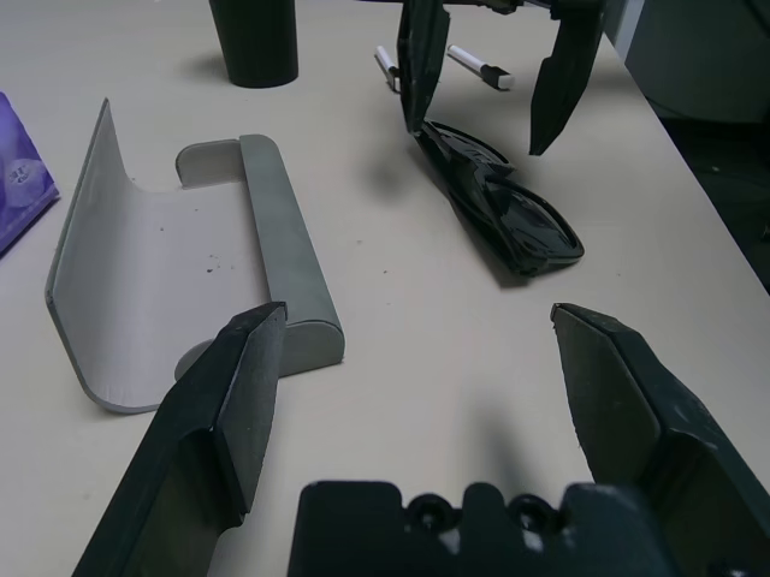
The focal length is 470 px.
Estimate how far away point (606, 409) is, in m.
0.094
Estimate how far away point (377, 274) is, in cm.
21.5
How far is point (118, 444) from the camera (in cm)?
15.3
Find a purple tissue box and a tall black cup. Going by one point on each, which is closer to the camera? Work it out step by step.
Purple tissue box: at (28, 189), depth ≈ 23.9 cm
Tall black cup: at (255, 29), depth ≈ 36.9 cm
Compare the depths: 23.9 < 36.9
Closer: purple tissue box
